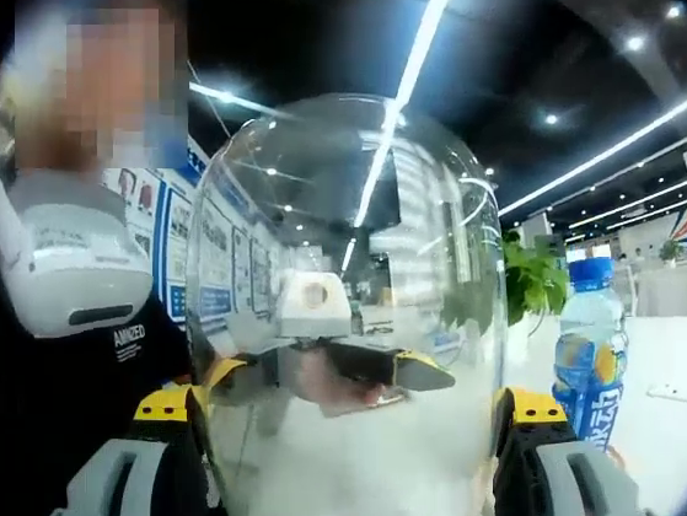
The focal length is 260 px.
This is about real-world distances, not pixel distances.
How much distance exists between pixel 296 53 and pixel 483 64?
5.559 feet

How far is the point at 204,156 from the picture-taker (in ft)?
7.88

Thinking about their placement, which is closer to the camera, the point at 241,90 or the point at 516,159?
the point at 241,90

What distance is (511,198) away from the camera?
12.845ft

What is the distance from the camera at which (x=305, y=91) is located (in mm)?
2174

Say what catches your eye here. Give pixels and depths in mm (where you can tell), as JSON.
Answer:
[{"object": "Mizone bottle", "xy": [590, 355]}, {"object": "green plant", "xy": [533, 284], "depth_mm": 456}, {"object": "white table", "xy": [671, 367]}]

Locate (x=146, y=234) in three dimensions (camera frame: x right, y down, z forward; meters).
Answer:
(-1.373, -0.176, 1.429)

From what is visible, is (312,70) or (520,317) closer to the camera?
(520,317)

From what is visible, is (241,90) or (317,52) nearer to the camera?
(317,52)

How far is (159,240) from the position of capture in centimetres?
158.1

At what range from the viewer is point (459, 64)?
67.70 inches

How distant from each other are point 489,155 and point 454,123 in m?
0.88

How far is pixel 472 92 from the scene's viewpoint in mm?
2036

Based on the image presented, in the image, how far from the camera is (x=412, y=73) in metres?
1.63

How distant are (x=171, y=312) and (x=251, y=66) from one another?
220.0cm

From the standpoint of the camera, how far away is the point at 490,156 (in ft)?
9.89

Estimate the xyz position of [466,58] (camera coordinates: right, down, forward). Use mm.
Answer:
(1090, -1821, 1630)

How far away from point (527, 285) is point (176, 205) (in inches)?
92.58
